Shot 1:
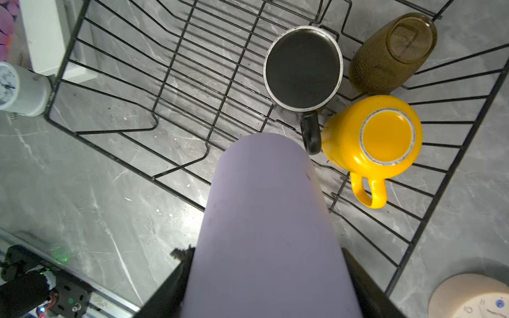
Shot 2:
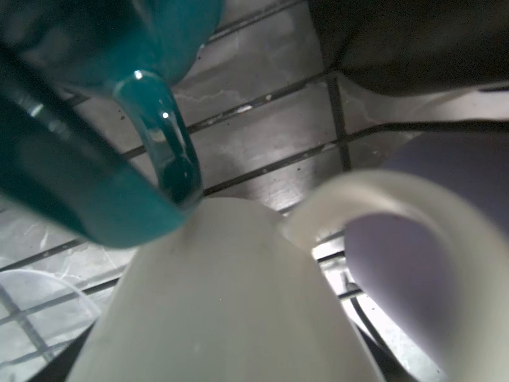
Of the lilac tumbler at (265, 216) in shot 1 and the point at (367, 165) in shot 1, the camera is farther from the point at (367, 165) in shot 1.
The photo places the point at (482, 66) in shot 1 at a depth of 0.246 m.
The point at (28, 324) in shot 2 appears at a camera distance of 0.123 m.
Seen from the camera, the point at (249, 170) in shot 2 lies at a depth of 0.116 m.
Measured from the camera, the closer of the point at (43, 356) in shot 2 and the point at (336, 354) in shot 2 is the point at (336, 354) in shot 2.
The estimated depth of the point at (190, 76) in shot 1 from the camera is 0.332 m.
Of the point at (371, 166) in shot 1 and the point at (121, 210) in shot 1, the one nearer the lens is the point at (371, 166) in shot 1.
